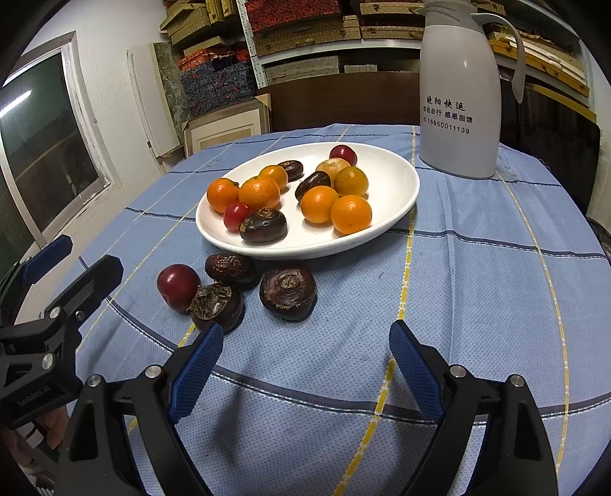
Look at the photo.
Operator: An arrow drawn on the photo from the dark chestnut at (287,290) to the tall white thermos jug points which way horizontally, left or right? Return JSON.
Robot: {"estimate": "right"}
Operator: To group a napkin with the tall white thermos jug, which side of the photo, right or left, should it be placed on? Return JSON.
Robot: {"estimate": "right"}
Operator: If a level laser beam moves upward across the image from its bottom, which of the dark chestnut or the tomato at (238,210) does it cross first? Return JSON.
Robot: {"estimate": "the dark chestnut"}
